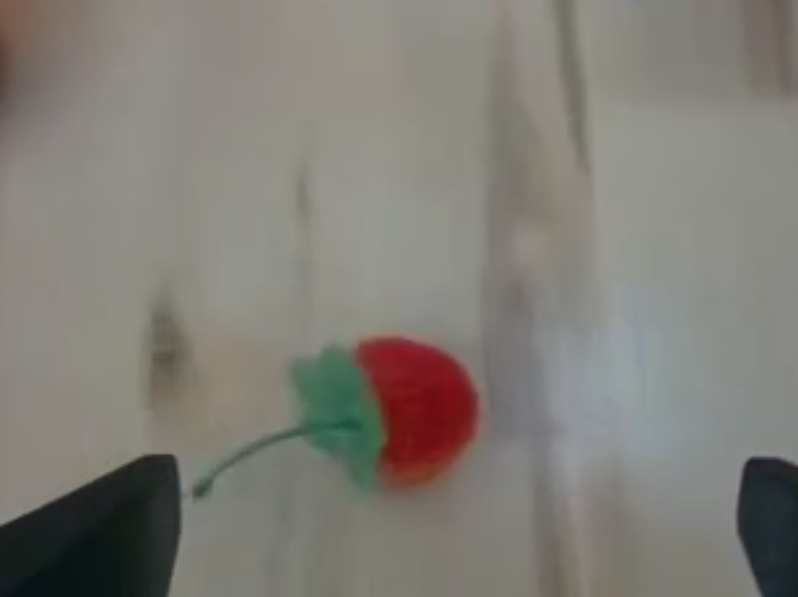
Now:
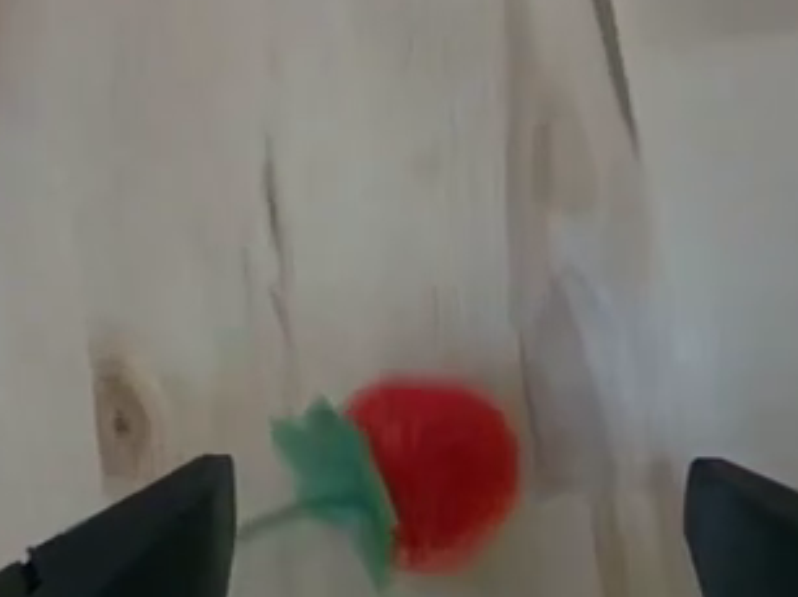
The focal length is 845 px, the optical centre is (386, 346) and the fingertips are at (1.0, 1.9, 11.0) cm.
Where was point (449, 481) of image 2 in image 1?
[425, 416]
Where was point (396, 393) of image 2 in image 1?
[388, 346]
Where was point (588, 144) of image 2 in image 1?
[552, 175]
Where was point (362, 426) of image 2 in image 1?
[361, 367]
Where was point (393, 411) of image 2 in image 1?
[387, 357]
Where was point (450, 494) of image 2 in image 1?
[425, 427]
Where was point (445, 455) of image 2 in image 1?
[423, 396]
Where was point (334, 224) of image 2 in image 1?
[350, 215]
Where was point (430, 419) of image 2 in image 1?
[413, 368]
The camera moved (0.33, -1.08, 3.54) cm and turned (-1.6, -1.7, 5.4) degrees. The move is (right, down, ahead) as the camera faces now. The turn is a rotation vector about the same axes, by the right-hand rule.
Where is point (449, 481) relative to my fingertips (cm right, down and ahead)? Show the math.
Same point in image 1: (425, 416)
Lens distortion: small
With the camera's turn undone = (425, 416) rotated by (1.6, 1.7, -5.4) degrees = (455, 387)
Disparity in y = 387 − 481 = -94 px
Pixels from centre = 387 − 346 = 41 px
Depth = (focal length × move down − pixels from centre × move ahead) ÷ disparity = (845 × (-1.08) − 41 × 3.54) ÷ (-94) = (-912.6 − 145.14) ÷ (-94) = -1057.74 ÷ (-94) = 11.3 cm
Right of the camera = (x − centre x) × depth ÷ focal length = (449 − 386) × 11.3 ÷ 845 = 0.8 cm
Down from the camera = (y − centre y) × depth ÷ focal length = (481 − 346) × 11.3 ÷ 845 = 1.8 cm
From the fingertips = (right, down, depth) − fingertips = (0.8, 1.8, 11.3) − (1.0, 1.9, 11.0) = (-0.2, -0.1, 0.3) cm
Would the fingertips close on that exact spot? yes
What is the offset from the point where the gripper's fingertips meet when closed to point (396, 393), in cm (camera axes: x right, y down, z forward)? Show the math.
Same point in image 1: (388, 346)
Lens distortion: small
With the camera's turn undone = (388, 346) rotated by (1.6, 1.7, -5.4) degrees = (412, 321)
Disparity in y = 321 − 393 = -72 px
Pixels from centre = 321 − 346 = -25 px
Depth = (focal length × move down − pixels from centre × move ahead) ÷ disparity = (845 × (-1.08) − (-25) × 3.54) ÷ (-72) = (-912.6 − (-88.5)) ÷ (-72) = -824.1 ÷ (-72) = 11.4 cm
Right of the camera = (x − centre x) × depth ÷ focal length = (396 − 386) × 11.4 ÷ 845 = 0.1 cm
Down from the camera = (y − centre y) × depth ÷ focal length = (393 − 346) × 11.4 ÷ 845 = 0.6 cm
From the fingertips = (right, down, depth) − fingertips = (0.1, 0.6, 11.4) − (1.0, 1.9, 11.0) = (-0.9, -1.3, 0.4) cm
Would the fingertips close on that exact spot? maybe
